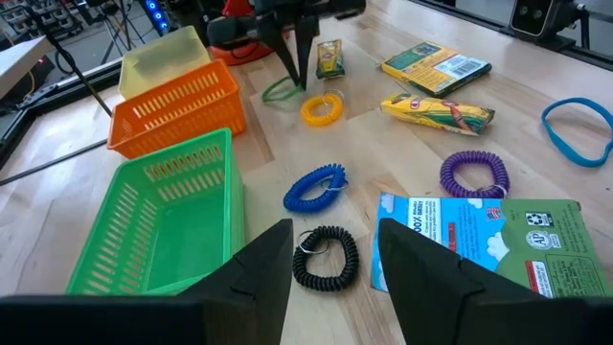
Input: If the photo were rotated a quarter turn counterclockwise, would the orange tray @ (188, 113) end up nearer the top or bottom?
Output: bottom
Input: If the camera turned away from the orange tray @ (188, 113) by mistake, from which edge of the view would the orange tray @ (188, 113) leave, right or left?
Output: left
